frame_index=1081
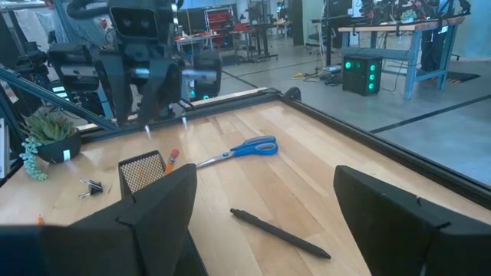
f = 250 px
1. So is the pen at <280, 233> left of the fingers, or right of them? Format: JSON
{"estimate": "right"}
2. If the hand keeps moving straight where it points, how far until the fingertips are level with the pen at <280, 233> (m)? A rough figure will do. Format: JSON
{"estimate_m": 0.15}
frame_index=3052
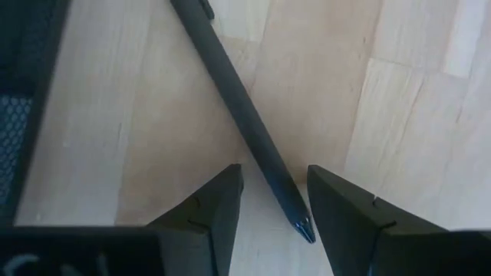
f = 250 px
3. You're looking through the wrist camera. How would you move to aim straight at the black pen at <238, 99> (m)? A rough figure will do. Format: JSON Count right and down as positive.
{"right_m": -0.01, "down_m": -0.04}
